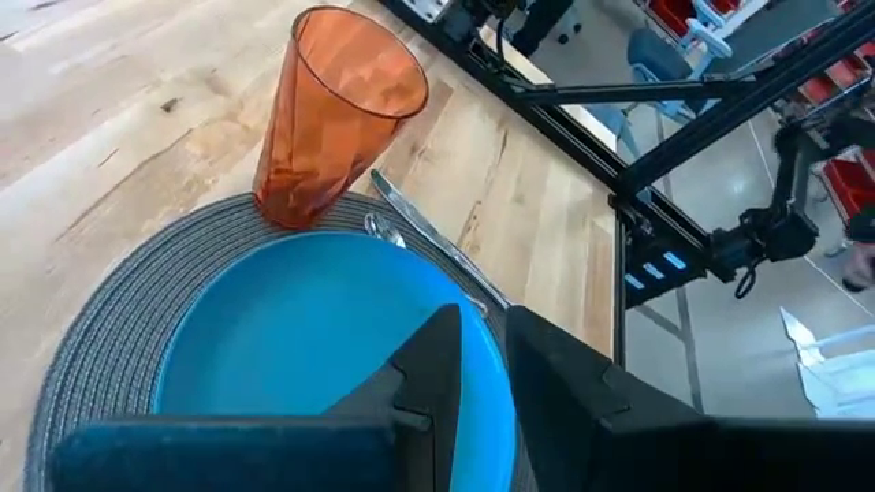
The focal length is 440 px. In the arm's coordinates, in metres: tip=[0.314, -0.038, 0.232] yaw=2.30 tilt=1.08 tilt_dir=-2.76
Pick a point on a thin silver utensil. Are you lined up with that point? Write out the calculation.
Thin silver utensil: pixel (380, 230)
Spot straight below the gripper: (248, 475)
Gap right in the image ≈ 0.066 m
Gap up in the image ≈ 0.217 m
Image right, in the arm's axes = (cos(yaw), sin(yaw)) = (cos(2.30), sin(2.30)) = (-0.666, 0.746)
Image up, in the arm's axes = (-sin(yaw), cos(yaw)) = (-0.746, -0.666)
Move = gap right · image right + gap up · image up = 0.066 · (-0.666, 0.746) + 0.217 · (-0.746, -0.666) = (-0.206, -0.095) m
New position = tip + move = (0.314, -0.038) + (-0.206, -0.095) = (0.108, -0.133) m
Distance to move = √((-0.206)² + (-0.095)²) = 0.227 m
Lined up (within 0.02 m)? 0.227 ≥ 0.02, so no
